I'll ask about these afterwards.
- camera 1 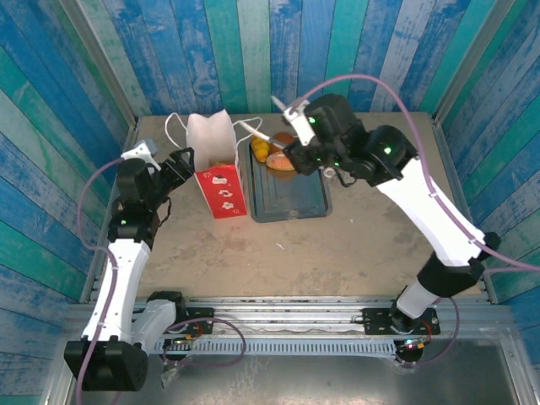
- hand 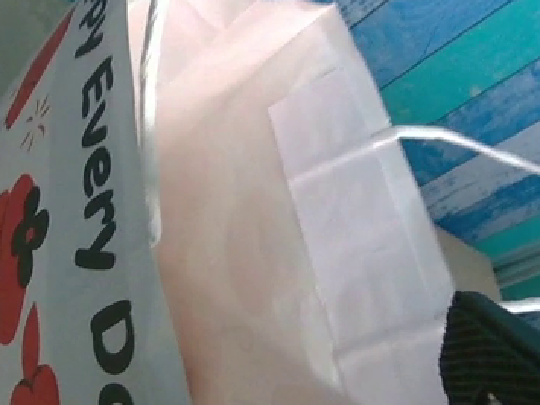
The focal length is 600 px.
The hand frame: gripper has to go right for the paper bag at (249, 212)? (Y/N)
Y.

